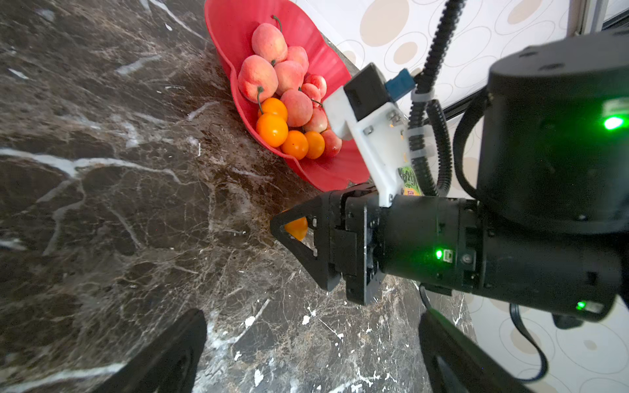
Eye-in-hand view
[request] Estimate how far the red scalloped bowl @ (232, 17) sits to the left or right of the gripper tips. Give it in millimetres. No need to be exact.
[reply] For the red scalloped bowl @ (232, 17): 79mm left.
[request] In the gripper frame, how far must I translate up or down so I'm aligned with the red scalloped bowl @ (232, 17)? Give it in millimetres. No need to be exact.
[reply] That's 138mm up, gripper frame.
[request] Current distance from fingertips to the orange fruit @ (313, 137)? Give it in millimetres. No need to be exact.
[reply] Estimated at 218mm.
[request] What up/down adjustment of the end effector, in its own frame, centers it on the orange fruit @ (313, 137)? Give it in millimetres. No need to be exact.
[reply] Move the gripper 25mm up.
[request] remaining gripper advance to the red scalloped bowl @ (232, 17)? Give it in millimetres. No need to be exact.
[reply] Around 211mm to go.
